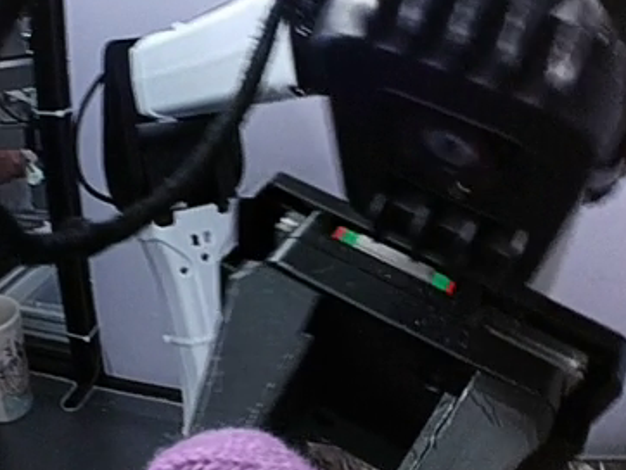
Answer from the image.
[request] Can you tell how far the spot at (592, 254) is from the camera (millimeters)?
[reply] Approx. 585 mm.
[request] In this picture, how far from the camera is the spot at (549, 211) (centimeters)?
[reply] Approx. 7.1 cm.
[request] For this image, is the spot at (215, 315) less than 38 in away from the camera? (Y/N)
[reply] Y.
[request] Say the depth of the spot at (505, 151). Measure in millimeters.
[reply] Approx. 66 mm.
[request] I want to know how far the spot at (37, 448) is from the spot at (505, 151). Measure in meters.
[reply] Approx. 0.681 m.
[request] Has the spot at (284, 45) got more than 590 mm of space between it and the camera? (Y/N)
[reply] N.
